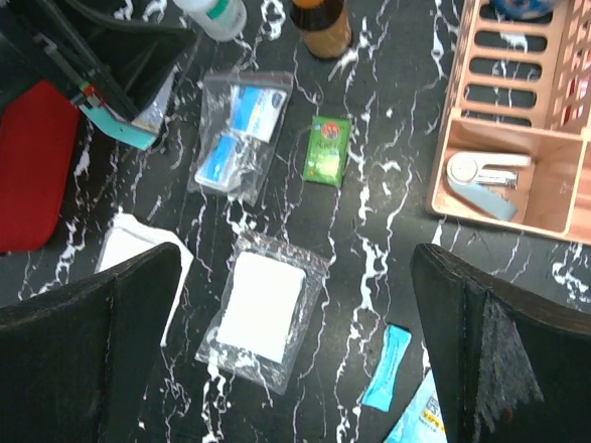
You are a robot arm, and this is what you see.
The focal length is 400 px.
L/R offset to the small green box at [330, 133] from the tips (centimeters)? 2.3 centimeters to the right
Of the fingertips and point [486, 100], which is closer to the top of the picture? point [486, 100]
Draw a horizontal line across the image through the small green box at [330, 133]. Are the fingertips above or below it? below
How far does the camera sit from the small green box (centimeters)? 34.5 centimeters
